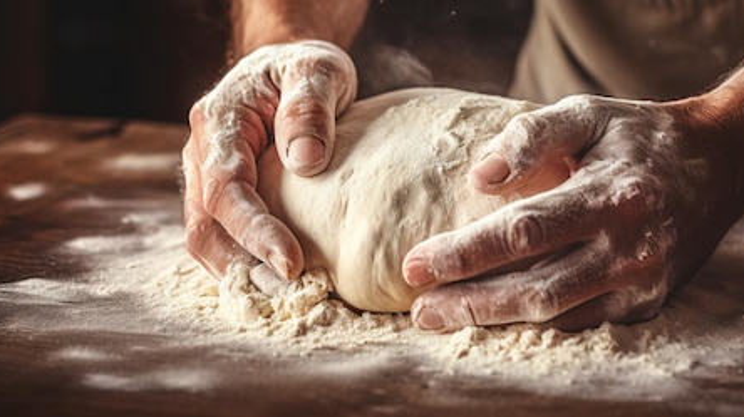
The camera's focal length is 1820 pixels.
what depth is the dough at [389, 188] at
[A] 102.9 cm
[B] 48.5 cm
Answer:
[A] 102.9 cm
